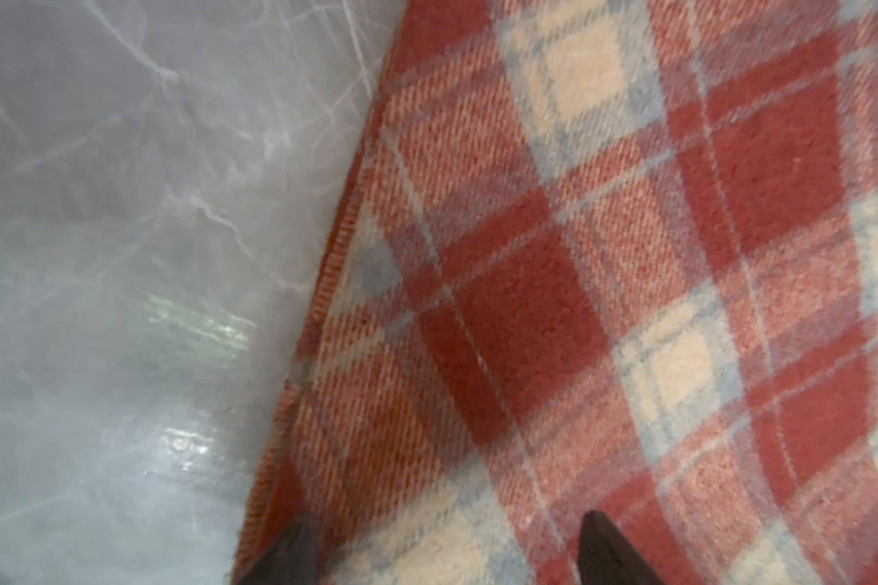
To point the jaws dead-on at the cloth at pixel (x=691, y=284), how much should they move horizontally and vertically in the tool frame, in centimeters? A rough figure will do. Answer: 8 centimeters right / 3 centimeters up.
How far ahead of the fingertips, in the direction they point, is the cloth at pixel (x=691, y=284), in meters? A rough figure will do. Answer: Around 0.05 meters.
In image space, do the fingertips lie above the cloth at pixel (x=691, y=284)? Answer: No.
